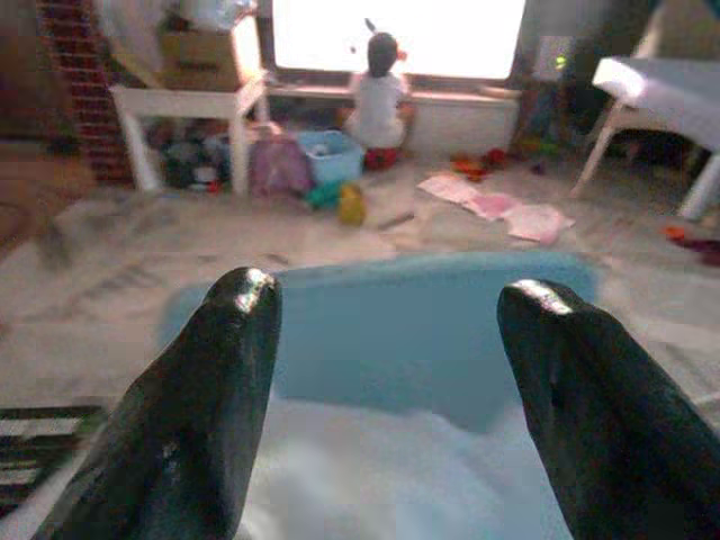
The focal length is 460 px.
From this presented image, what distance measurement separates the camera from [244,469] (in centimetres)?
7.0

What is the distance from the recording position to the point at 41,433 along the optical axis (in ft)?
2.602

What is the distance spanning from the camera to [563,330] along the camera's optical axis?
7.5 centimetres

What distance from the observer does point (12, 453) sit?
758 millimetres

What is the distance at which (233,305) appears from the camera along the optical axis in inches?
3.08

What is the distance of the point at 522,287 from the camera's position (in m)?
0.095

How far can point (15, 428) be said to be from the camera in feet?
2.619

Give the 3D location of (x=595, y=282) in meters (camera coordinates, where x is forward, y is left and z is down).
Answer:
(0.413, -0.212, 0.012)

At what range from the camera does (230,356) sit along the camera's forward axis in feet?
0.220

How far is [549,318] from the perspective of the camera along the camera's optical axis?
0.080m

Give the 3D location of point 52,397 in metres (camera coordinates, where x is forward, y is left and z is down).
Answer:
(0.959, 0.678, 0.275)
